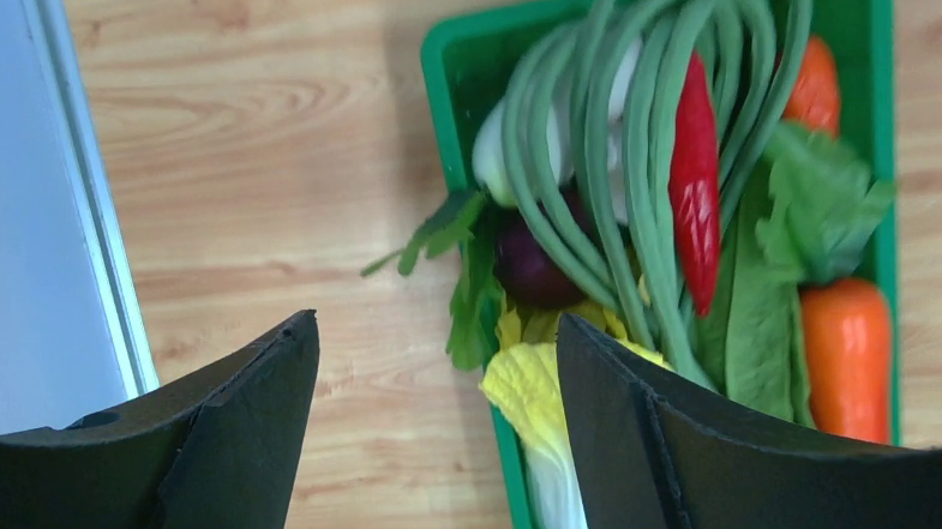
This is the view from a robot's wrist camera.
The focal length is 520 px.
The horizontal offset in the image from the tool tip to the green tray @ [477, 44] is 2.0 centimetres right.
